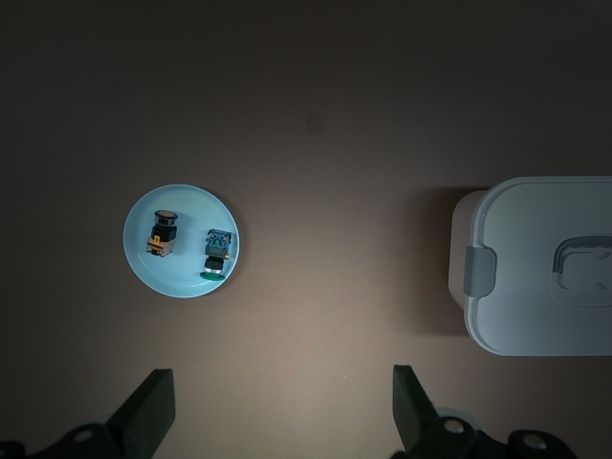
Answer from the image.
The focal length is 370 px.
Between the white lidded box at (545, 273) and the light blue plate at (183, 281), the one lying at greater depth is the light blue plate.
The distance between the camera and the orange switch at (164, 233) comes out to 568 mm.
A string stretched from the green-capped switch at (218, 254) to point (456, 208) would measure 382 mm.
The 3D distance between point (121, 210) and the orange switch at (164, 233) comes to 93 mm.
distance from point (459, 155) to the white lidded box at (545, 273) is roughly 223 mm
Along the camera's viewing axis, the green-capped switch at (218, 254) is 583 mm out.
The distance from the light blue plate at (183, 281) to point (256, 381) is 218 mm.
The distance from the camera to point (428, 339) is 645 mm.
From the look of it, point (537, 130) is 591 mm from the camera.
